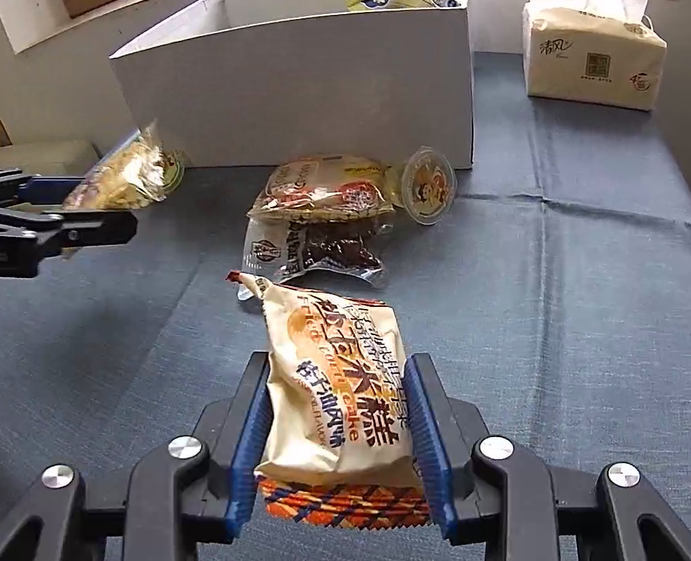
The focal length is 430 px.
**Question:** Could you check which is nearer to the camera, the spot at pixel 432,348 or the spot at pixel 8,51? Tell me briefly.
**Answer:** The spot at pixel 432,348 is in front.

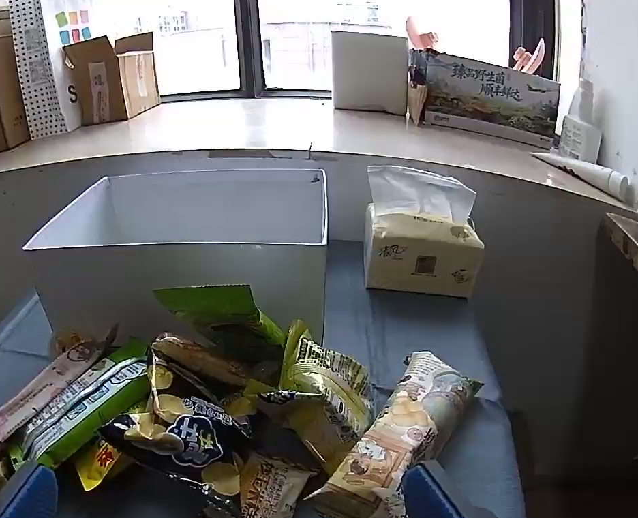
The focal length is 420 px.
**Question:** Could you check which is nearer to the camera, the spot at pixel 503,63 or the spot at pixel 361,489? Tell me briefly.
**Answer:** The spot at pixel 361,489 is in front.

